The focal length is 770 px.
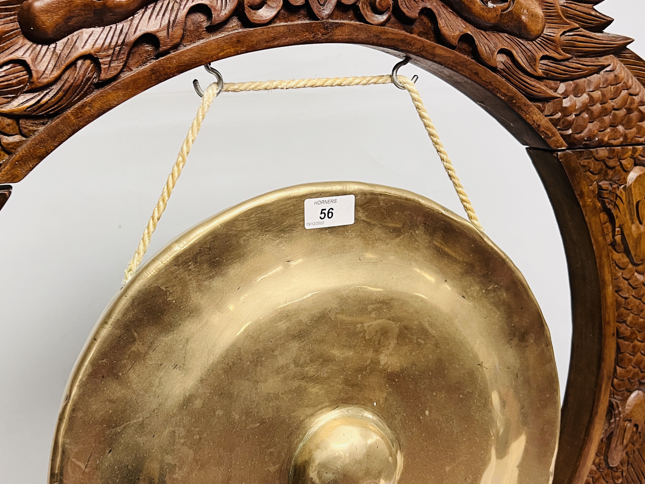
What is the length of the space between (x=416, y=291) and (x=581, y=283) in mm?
290

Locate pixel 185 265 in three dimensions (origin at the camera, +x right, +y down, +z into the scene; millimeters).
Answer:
(-125, 21, 693)

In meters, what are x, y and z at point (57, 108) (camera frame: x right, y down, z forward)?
(-0.23, -0.11, 0.64)

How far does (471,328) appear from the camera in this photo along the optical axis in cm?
85

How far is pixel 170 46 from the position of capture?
681 millimetres

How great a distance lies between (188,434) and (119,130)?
1.60ft

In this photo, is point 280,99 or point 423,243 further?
point 280,99

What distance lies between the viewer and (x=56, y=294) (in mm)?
1027

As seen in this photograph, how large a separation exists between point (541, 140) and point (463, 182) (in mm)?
450

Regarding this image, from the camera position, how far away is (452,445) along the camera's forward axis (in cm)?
85

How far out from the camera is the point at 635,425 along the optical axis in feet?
3.34

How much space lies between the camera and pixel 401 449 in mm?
820

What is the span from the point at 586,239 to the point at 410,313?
28cm

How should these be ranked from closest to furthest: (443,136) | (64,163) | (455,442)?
1. (455,442)
2. (64,163)
3. (443,136)

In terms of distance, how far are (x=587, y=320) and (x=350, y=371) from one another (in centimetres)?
37

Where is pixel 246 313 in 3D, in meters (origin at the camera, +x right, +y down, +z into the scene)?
(-0.07, 0.07, 0.73)

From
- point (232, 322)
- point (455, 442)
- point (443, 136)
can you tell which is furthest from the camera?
point (443, 136)

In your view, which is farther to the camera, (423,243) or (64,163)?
(64,163)

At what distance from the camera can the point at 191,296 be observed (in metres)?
0.70

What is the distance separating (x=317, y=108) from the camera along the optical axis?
116cm

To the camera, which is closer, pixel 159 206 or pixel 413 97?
pixel 159 206

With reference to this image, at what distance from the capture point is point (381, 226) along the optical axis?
789 millimetres

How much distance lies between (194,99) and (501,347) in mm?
534
